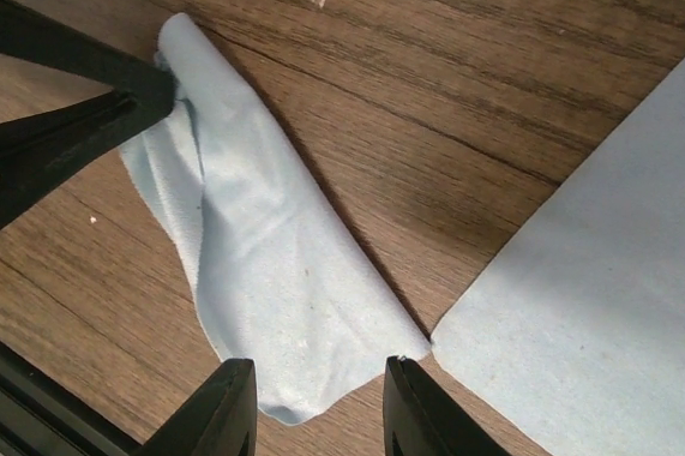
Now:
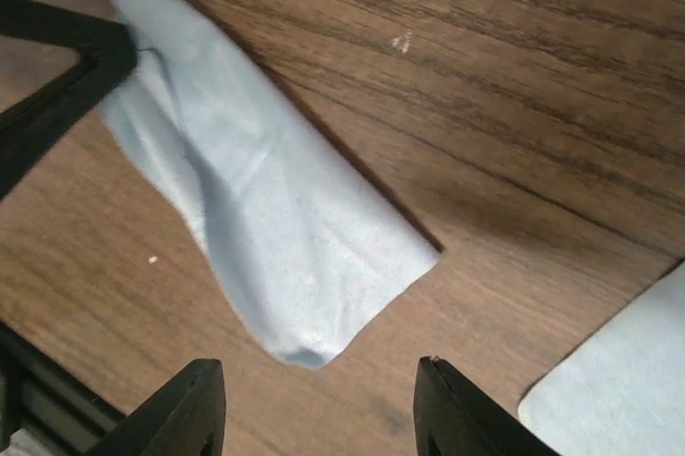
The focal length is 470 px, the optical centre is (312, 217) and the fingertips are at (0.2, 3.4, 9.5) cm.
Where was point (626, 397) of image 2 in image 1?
[522, 319]
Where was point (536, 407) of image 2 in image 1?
[446, 337]
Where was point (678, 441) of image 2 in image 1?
[566, 355]
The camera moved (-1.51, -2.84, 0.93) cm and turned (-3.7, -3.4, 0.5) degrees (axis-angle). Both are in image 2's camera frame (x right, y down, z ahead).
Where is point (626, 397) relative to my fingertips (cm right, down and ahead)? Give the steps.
In image 1: (522, 319)
Lens distortion: small
Without the rotation = (522, 319) rotated by (3.7, 3.4, -0.5) degrees = (554, 288)
Shift in y = 288 - 397 = -109 px
Pixels from centre = 288 - 217 = 71 px
Depth = (focal length * move down - pixels from centre * move ahead) / shift = (470 * (-2.84) - 71 * 0.93) / (-109) = (-1334.8 - 66.03) / (-109) = -1400.83 / (-109) = 12.9 cm
Right of the camera ~ 8.8 cm
Down from the camera ~ 5.0 cm
From the fingertips = (right, down, depth) - fingertips = (8.8, 5.0, 12.9) - (0.2, 3.4, 9.5) = (8.6, 1.6, 3.4) cm
Between the fingers? no
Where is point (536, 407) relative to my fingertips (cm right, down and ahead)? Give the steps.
In image 1: (446, 337)
Lens distortion: small
Without the rotation = (446, 337) rotated by (3.7, 3.4, -0.5) degrees = (475, 306)
Shift in y = 306 - 407 = -101 px
Pixels from centre = 306 - 217 = 89 px
Depth = (focal length * move down - pixels from centre * move ahead) / shift = (470 * (-2.84) - 89 * 0.93) / (-101) = (-1334.8 - 82.77) / (-101) = -1417.57 / (-101) = 14.0 cm
Right of the camera = (x - centre x) * depth / focal length = (536 - 312) * 14.0 / 470 = 6.7 cm
Down from the camera = (y - centre y) * depth / focal length = (407 - 217) * 14.0 / 470 = 5.7 cm
From the fingertips = (right, down, depth) - fingertips = (6.7, 5.7, 14.0) - (0.2, 3.4, 9.5) = (6.5, 2.3, 4.5) cm
Between the fingers? no
